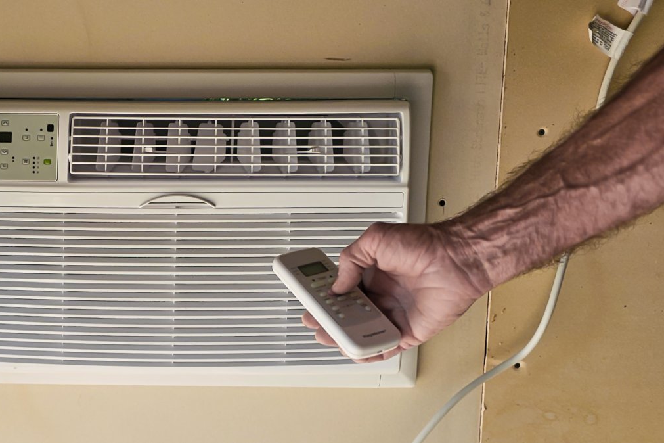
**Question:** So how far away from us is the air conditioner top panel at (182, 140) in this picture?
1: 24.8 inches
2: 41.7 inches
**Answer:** 2

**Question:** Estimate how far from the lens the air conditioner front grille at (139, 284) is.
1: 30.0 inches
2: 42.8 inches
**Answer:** 2

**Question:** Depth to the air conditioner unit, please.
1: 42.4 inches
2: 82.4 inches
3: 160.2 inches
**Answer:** 1

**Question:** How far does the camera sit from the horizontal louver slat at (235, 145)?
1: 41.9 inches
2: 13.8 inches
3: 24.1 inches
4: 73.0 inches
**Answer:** 1

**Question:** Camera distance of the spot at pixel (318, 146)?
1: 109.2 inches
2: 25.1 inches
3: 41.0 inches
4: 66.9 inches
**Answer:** 3

